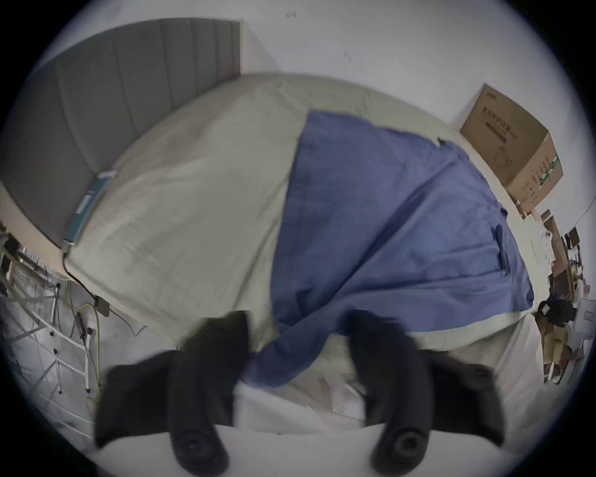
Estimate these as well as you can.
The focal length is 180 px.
Checking: how far is the surface at <249, 289> from my camera right now? Give it in mm. Tell me briefly.
Around 141 mm.

How far is the surface at <315, 385> from where the picture was taken? Give it in mm. Tell me briefly.
Its depth is about 111 mm.

how far apart the surface at <146, 285> and the surface at <225, 252>
Give it in mm. Tell me briefly.
That's roughly 90 mm.

What is the Euclidean distance between the surface at <249, 289> and the surface at <329, 175>? Give it in mm. Tell me briefly.
It's about 172 mm.

The surface at <225, 252> closer than 70 mm to the lens?
no

